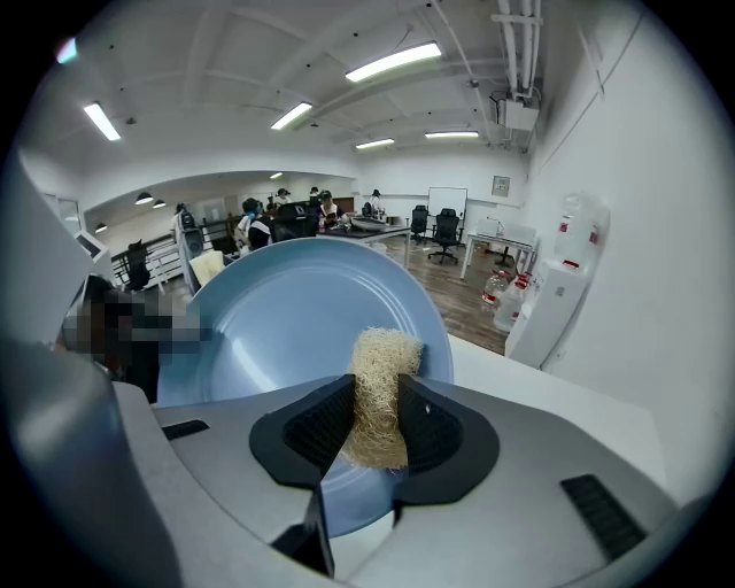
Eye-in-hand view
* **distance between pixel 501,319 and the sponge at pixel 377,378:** 1.94 m
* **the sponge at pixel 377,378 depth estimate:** 0.10 m
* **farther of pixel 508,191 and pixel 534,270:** Pixel 508,191
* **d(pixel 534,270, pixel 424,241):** 3.60 m
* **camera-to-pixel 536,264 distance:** 1.84 m
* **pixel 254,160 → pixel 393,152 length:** 4.32 m
